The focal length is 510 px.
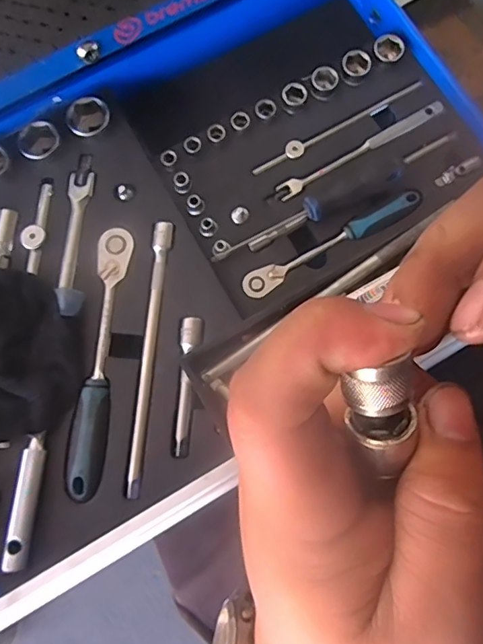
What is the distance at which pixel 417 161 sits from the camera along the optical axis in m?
0.480

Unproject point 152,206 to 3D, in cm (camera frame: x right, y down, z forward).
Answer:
(-8.4, -10.8, 49.0)

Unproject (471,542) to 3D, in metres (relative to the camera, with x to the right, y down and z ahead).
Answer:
(0.055, 0.053, 0.120)

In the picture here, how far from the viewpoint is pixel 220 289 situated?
1.536 ft

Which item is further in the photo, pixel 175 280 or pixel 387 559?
pixel 175 280

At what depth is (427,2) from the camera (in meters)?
1.546

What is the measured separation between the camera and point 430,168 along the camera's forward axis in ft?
1.588

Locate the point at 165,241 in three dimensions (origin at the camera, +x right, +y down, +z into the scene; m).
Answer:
(-0.070, -0.074, 0.479)

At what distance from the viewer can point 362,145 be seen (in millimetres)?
500

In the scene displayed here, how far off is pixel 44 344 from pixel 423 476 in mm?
388

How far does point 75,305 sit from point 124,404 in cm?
9.8

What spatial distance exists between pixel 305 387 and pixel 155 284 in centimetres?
37.9

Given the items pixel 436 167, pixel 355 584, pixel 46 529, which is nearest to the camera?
pixel 355 584

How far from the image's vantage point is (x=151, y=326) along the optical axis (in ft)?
1.537

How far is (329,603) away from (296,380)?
58 mm

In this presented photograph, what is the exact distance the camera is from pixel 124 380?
456 millimetres

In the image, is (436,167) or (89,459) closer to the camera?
(89,459)

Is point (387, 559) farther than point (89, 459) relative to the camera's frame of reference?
No

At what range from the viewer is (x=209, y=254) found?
1.559ft

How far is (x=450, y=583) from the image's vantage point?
0.120m

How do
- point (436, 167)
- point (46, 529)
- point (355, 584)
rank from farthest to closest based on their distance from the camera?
point (436, 167) → point (46, 529) → point (355, 584)

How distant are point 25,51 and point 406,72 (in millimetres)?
357

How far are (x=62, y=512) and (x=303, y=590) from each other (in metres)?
0.362
